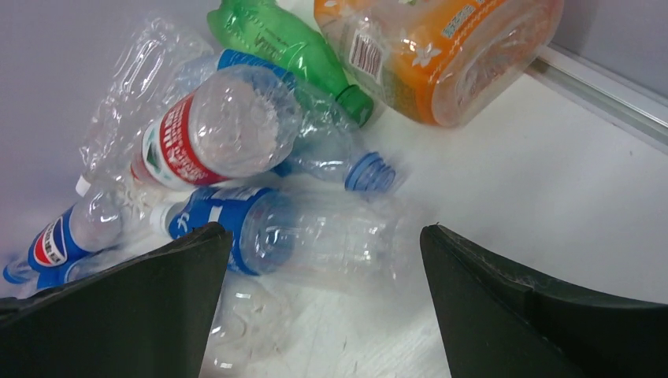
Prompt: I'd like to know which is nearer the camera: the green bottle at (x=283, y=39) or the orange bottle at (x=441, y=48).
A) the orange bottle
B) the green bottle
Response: A) the orange bottle

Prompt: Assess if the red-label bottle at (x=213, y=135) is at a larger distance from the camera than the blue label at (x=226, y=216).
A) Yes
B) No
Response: B) No

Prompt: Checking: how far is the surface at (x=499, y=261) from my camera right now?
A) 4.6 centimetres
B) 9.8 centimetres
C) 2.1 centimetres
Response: B) 9.8 centimetres

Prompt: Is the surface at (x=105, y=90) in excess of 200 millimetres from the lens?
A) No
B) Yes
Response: B) Yes

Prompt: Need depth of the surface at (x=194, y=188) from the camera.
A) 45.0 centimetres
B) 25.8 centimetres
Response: B) 25.8 centimetres

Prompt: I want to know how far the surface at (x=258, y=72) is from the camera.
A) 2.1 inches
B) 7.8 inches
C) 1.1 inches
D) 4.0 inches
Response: B) 7.8 inches

